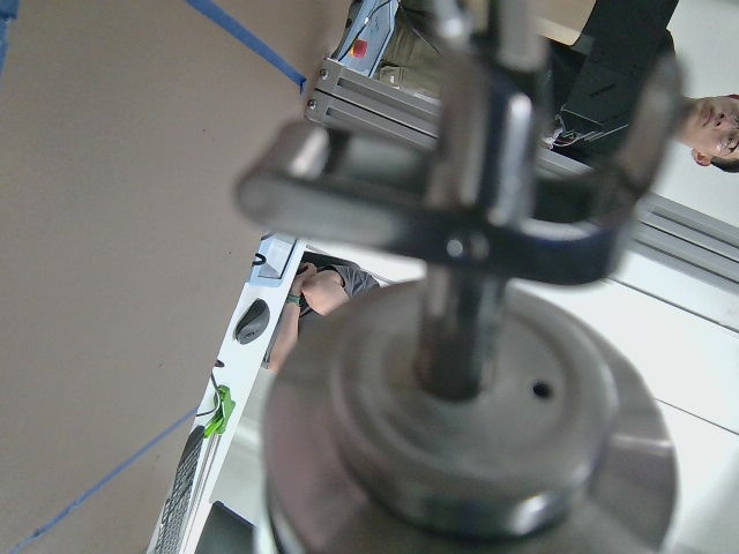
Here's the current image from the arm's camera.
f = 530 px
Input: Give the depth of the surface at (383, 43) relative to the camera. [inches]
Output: 43.6 in or so.
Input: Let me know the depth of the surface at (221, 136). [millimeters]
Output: The surface at (221, 136) sits about 423 mm away.
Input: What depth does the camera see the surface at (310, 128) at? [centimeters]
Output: Somewhere near 12.8 cm.
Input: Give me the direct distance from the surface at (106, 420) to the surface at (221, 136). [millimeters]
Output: About 249 mm.
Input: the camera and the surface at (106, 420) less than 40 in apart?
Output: Yes.
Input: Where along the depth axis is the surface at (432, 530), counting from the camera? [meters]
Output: It's 0.109 m away.
